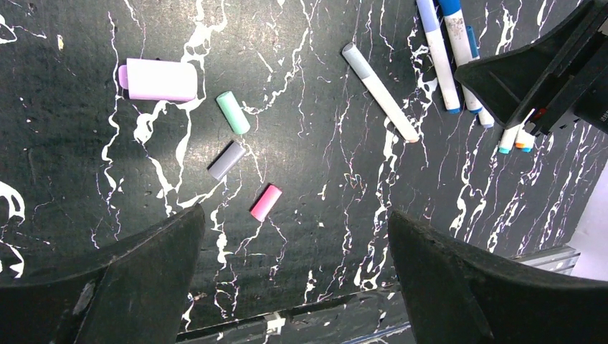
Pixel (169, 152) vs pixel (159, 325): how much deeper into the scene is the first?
11.7 centimetres
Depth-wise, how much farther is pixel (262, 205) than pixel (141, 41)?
7.3 centimetres
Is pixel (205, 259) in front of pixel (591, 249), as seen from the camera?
Yes
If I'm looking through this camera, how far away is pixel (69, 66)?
17.9 centimetres
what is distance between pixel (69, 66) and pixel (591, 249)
86.5 centimetres
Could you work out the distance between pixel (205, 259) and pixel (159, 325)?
16.3 centimetres
